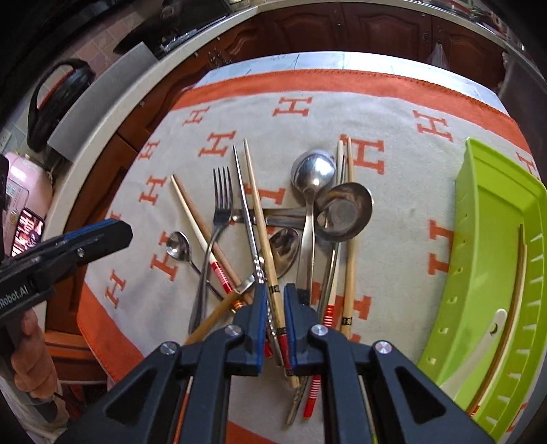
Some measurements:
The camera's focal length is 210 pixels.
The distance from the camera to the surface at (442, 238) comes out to 12.7 cm.
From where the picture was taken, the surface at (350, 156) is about 17.3 cm away.
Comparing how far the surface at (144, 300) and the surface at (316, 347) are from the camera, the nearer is the surface at (316, 347).
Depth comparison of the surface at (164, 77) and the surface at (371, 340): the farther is the surface at (164, 77).
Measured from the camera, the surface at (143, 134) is 38.9 cm away.
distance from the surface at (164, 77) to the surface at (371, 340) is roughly 63.1 cm
